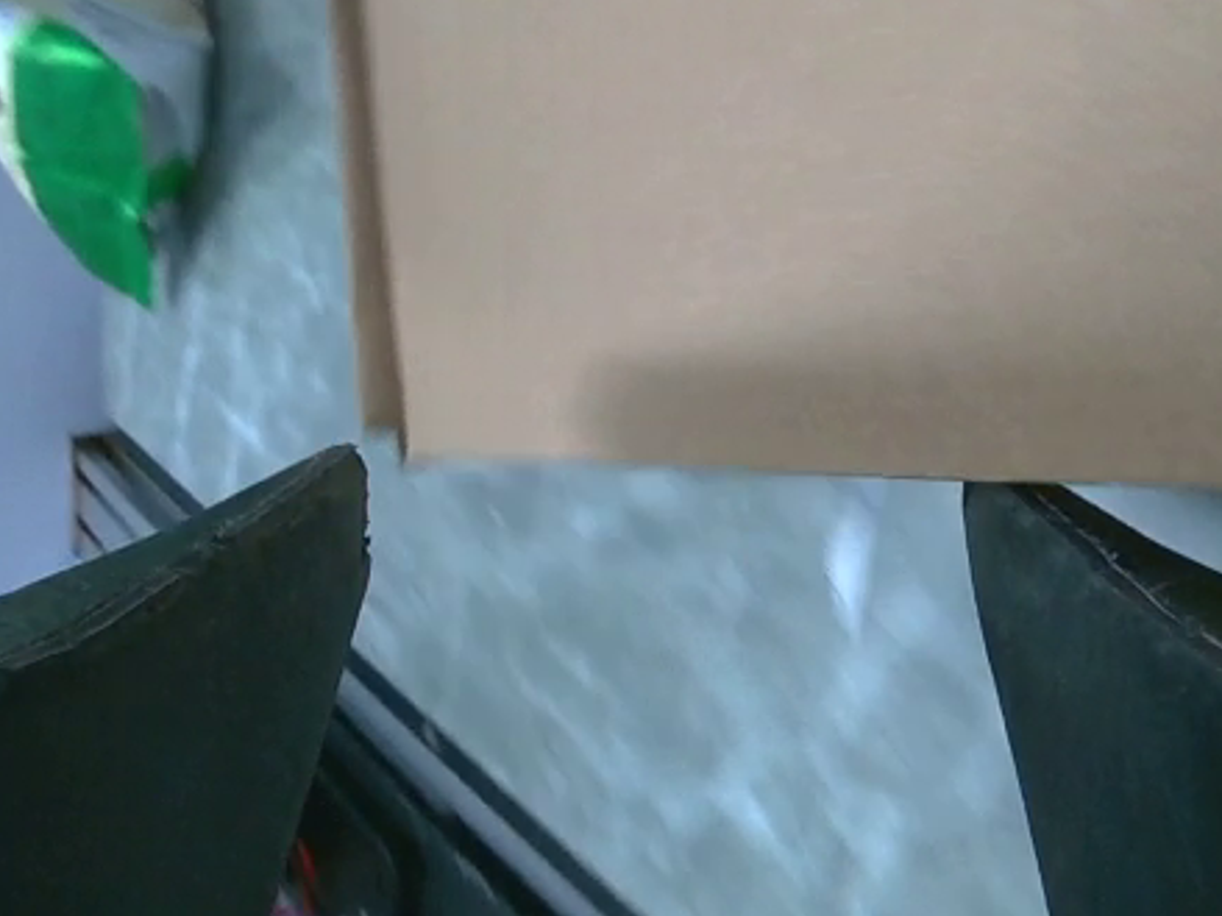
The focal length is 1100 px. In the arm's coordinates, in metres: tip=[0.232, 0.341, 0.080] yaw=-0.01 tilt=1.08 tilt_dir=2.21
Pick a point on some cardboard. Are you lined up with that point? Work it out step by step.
Cardboard: pixel (933, 76)
Where the gripper would land if lowered vertically: (711, 468)
Gap right in the image ≈ 0.031 m
Gap up in the image ≈ 0.051 m
Image right, in the arm's axes = (cos(yaw), sin(yaw)) = (cos(-0.01), sin(-0.01)) = (1.000, -0.010)
Image up, in the arm's axes = (-sin(yaw), cos(yaw)) = (0.010, 1.000)
Move = gap right * image right + gap up * image up = 0.031 * (1.000, -0.010) + 0.051 * (0.010, 1.000) = (0.032, 0.051) m
New position = tip + move = (0.232, 0.341) + (0.032, 0.051) = (0.264, 0.392) m
Length of the move = sqrt(0.032^2 + 0.051^2) = 0.060 m
Lined up (within 0.02 m)? 0.060 >= 0.02, so no
